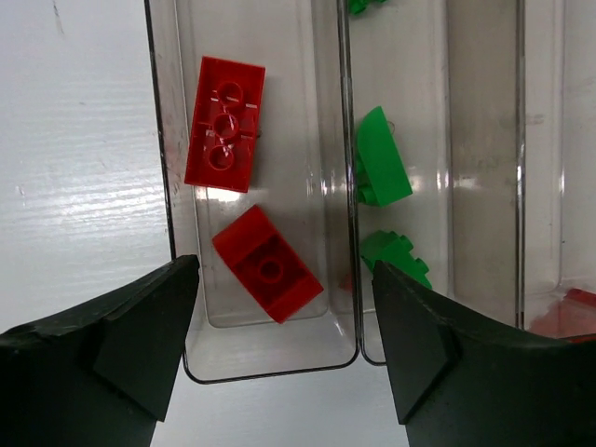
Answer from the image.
If a scanner read the photo column by column starting from the left, which would it reach first: the green lego at 382,177 or the red lego at 251,247?
A) the green lego
B) the red lego
=> B) the red lego
If a tool sweeps the green lego at 382,177 rightward in the camera image, does the green lego at 382,177 get closer to the red lego at 251,247?
A) yes
B) no
=> B) no
